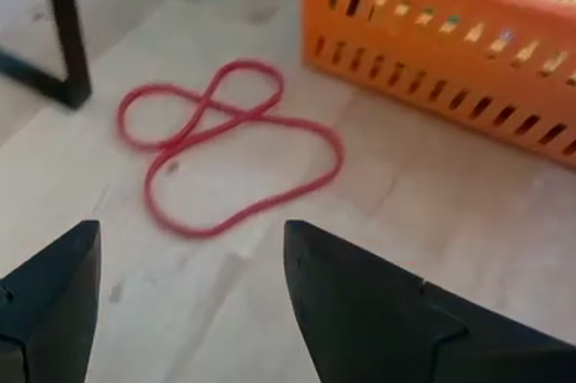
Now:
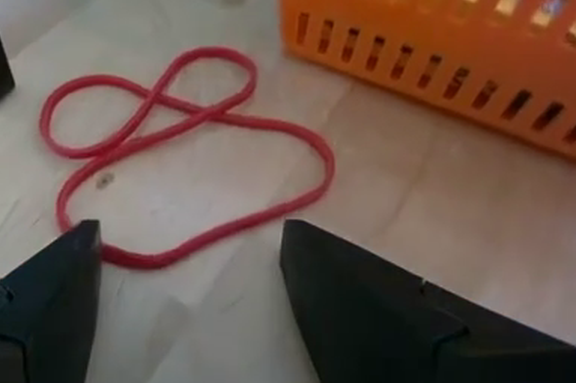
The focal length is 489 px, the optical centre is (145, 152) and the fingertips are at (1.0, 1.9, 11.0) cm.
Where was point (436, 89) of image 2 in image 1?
[422, 95]
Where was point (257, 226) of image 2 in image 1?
[287, 201]
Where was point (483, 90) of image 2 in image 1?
[456, 96]
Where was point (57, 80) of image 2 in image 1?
[126, 87]
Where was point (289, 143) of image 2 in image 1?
[309, 138]
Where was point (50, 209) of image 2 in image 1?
[135, 192]
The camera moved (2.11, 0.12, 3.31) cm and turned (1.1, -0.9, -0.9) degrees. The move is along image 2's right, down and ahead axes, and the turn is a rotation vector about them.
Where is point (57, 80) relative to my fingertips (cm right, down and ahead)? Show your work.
Match in image 1: (126, 87)
Lens distortion: small
Corrected for the turn = (126, 87) rotated by (-1.1, 0.9, 0.9) degrees = (135, 96)
Disparity in x = 135 - 57 = 78 px
Pixels from centre = 135 - 145 = -10 px
Depth = (focal length * move right - pixels from centre * move ahead) / disparity = (489 * 2.11 - (-10) * 3.31) / 78 = (1031.79 - (-33.1)) / 78 = 1064.89 / 78 = 13.7 cm
Right of the camera = (x - centre x) * depth / focal length = (57 - 145) * 13.7 / 489 = -2.5 cm
Down from the camera = (y - centre y) * depth / focal length = (80 - 152) * 13.7 / 489 = -2.0 cm
Offset = (right, down, depth) - fingertips = (-2.5, -2.0, 13.7) - (1.0, 1.9, 11.0) = (-3.5, -3.9, 2.7) cm
Would closing now pinch that exact spot? no
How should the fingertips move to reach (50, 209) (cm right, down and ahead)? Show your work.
Match in image 1: (135, 192)
Lens distortion: small
Corrected for the turn = (135, 192) rotated by (-1.1, 0.9, 0.9) degrees = (142, 201)
Disparity in x = 142 - 50 = 92 px
Pixels from centre = 142 - 145 = -3 px
Depth = (focal length * move right - pixels from centre * move ahead) / disparity = (489 * 2.11 - (-3) * 3.31) / 92 = (1031.79 - (-9.93)) / 92 = 1041.72 / 92 = 11.3 cm
Right of the camera = (x - centre x) * depth / focal length = (50 - 145) * 11.3 / 489 = -2.2 cm
Down from the camera = (y - centre y) * depth / focal length = (209 - 152) * 11.3 / 489 = 1.3 cm
Offset = (right, down, depth) - fingertips = (-2.2, 1.3, 11.3) - (1.0, 1.9, 11.0) = (-3.2, -0.6, 0.3) cm
Would closing now pinch that exact spot? maybe
